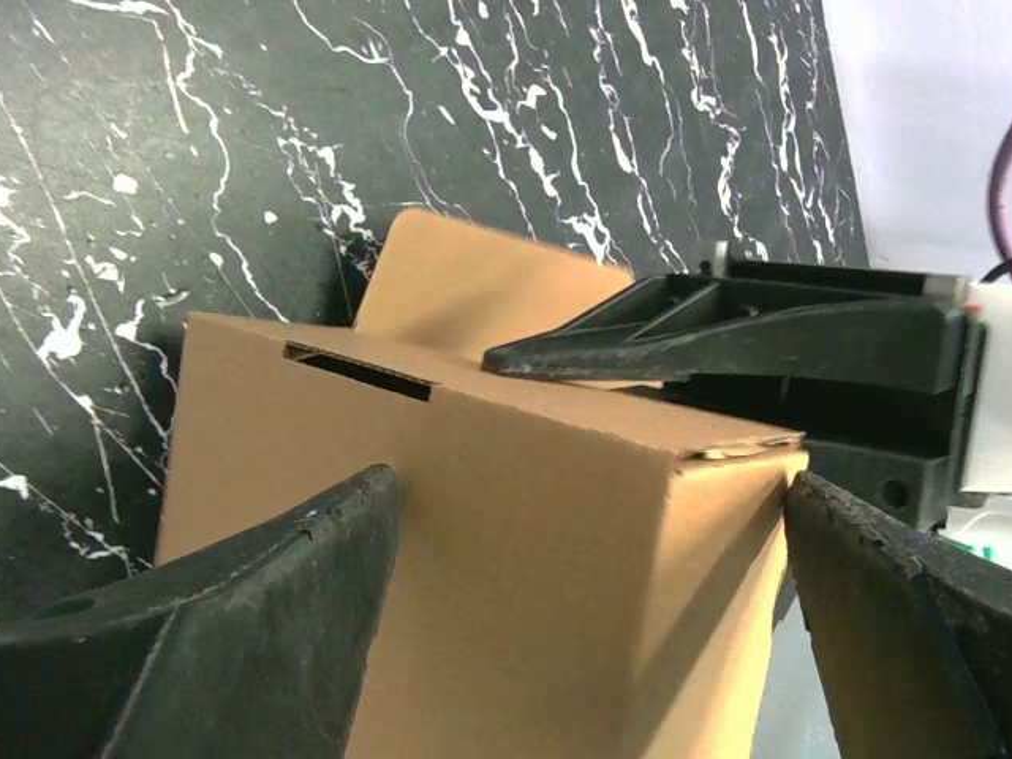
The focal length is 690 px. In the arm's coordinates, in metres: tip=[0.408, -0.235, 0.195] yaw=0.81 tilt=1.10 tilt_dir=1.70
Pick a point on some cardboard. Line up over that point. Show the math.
Cardboard: pixel (574, 636)
Spot straight below the gripper: (232, 396)
Gap right in the picture ≈ -0.022 m, ignoring height (the point only appears right of the landing spot because of the viewpoint)
Gap up in the picture ≈ -0.026 m
Picture right, in the arm's axes = (cos(yaw), sin(yaw)) = (cos(0.81), sin(0.81)) = (0.689, 0.724)
Picture up, in the arm's axes = (-sin(yaw), cos(yaw)) = (-0.724, 0.689)
Move = gap right × picture right + gap up × picture up = -0.022 × (0.689, 0.724) + (-0.026) × (-0.724, 0.689) = (0.004, -0.034) m
New position = tip + move = (0.408, -0.235) + (0.004, -0.034) = (0.412, -0.269) m
Distance to move = √(0.004² + (-0.034)²) = 0.034 m
Lined up before moving (within 0.02 m)? 0.034 ≥ 0.02, so no
